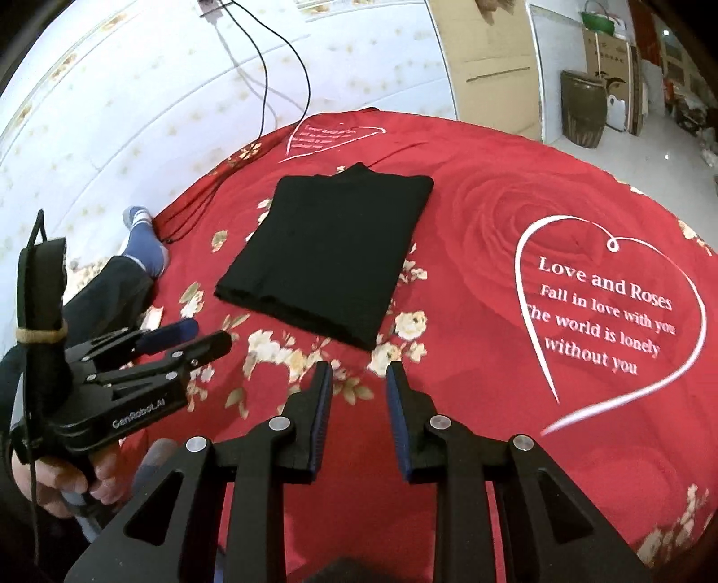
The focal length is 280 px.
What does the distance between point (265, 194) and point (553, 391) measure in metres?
0.475

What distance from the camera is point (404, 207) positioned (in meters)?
0.254

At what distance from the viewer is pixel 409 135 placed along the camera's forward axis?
42.9cm

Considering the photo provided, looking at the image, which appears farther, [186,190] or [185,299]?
[186,190]

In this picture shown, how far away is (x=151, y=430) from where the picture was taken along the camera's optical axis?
23.0 centimetres

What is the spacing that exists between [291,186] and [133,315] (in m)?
0.332

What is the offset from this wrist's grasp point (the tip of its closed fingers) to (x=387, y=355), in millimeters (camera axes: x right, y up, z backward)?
(22, -5, -74)

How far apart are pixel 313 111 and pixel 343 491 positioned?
2.411ft

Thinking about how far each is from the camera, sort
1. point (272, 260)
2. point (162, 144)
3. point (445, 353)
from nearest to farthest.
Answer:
point (445, 353) < point (272, 260) < point (162, 144)

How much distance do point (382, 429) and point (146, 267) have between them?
490 millimetres

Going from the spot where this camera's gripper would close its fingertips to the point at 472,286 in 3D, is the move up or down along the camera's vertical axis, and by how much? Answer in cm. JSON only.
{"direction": "up", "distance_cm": 4.8}

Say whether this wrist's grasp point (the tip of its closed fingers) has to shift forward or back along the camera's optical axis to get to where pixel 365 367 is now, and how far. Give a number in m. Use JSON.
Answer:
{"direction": "forward", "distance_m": 0.075}

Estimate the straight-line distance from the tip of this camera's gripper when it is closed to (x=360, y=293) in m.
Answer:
0.090

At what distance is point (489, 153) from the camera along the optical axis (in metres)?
0.314

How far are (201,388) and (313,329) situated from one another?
140mm

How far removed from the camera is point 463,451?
0.063 meters

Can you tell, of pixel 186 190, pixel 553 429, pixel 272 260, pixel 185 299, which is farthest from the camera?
pixel 186 190

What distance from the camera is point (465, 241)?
237mm

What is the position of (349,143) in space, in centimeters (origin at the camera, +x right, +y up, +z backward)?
(-1.4, 29.0, -45.0)

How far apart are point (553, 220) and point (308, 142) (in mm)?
483

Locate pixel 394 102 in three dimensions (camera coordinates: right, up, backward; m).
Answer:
(0.111, 0.581, -0.653)

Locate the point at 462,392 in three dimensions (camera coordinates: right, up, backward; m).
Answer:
(0.071, -0.062, -0.169)

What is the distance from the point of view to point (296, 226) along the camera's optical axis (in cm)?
28.8

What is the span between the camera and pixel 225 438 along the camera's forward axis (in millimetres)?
203

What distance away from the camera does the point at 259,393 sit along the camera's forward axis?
8.67 inches

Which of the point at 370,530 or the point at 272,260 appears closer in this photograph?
the point at 370,530
